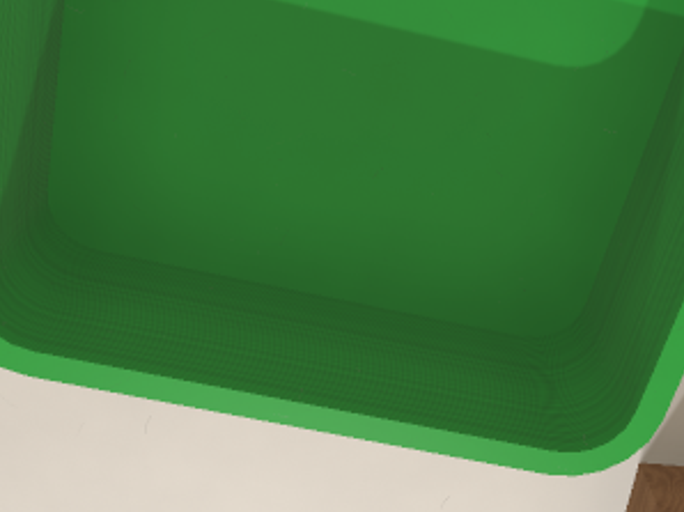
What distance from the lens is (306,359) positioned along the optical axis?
0.852 feet

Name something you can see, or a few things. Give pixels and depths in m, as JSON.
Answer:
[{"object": "bin", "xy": [375, 97], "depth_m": 0.265}]

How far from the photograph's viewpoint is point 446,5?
0.25 meters

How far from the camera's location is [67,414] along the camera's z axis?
32.2 cm

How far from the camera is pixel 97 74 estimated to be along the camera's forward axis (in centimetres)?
26.4

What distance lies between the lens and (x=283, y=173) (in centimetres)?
27.6

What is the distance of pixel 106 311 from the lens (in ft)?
0.85

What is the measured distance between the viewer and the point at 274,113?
0.27m

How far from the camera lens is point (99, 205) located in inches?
11.12

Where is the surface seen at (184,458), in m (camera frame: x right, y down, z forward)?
(-0.057, 0.073, 0.329)
